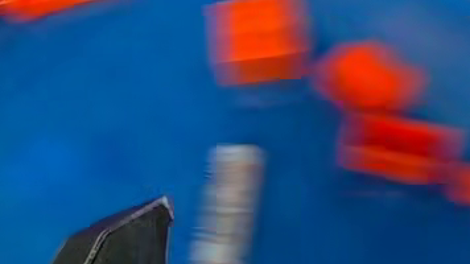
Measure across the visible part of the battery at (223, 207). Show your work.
Actual size ≈ 2.0 cm
Endpoints: (201, 203), (257, 213)
Size in pixels = √((257 - 201)² + (213 - 203)²) = 57 px
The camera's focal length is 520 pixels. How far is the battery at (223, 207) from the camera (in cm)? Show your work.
Distance = focal length · actual size / size in pixels = 520 · 2.0 / 57 = 18.2 cm
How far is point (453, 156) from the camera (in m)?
0.191
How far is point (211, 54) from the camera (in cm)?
20.7
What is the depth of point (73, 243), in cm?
7.9
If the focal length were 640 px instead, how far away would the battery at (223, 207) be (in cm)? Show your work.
Distance = focal length · actual size / size in pixels = 640 · 2.0 / 57 = 22.5 cm
